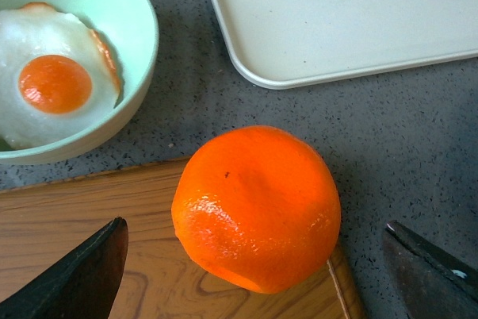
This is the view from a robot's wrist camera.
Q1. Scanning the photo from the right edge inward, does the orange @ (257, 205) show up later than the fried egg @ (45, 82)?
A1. no

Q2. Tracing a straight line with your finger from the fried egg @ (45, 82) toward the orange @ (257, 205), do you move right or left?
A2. right

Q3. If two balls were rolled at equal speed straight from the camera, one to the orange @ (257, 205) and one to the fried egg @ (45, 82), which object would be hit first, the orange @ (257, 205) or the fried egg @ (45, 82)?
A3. the orange

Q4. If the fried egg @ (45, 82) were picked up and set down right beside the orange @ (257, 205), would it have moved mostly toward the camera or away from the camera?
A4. toward the camera

